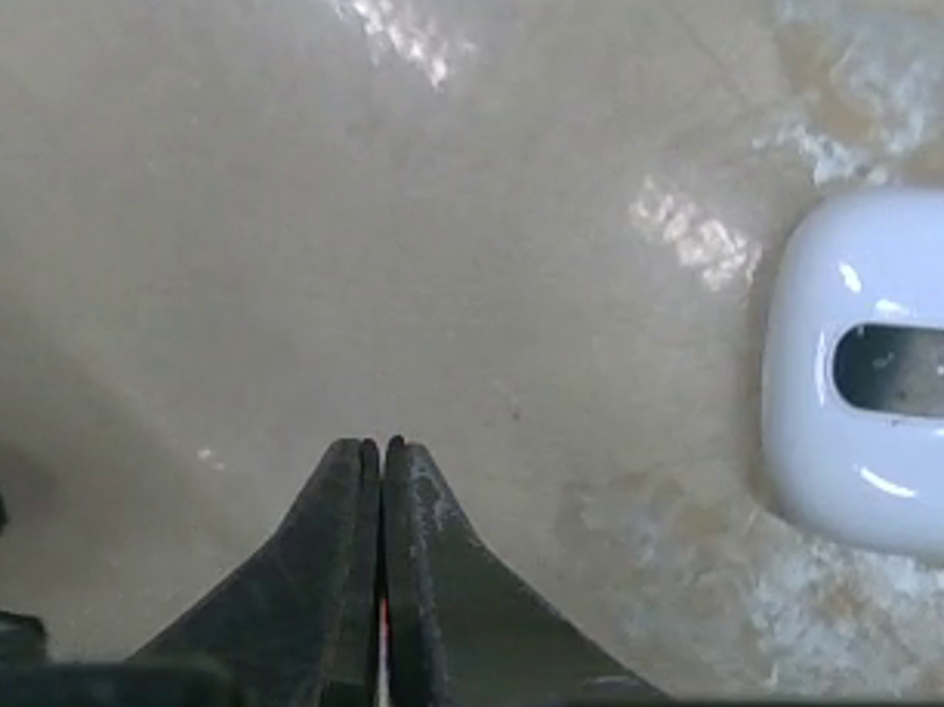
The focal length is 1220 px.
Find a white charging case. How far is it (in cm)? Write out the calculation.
Pixel: (927, 372)
Edges: (921, 557), (938, 193)
Size in the image = √((938 − 921)² + (557 − 193)²) = 364 px
Real size ≈ 5.1 cm
Depth = focal length × real size / size in the image = 1220 × 5.1 / 364 = 17.1 cm
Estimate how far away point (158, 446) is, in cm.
20.5
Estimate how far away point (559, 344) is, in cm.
19.6
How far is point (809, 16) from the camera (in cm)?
19.1
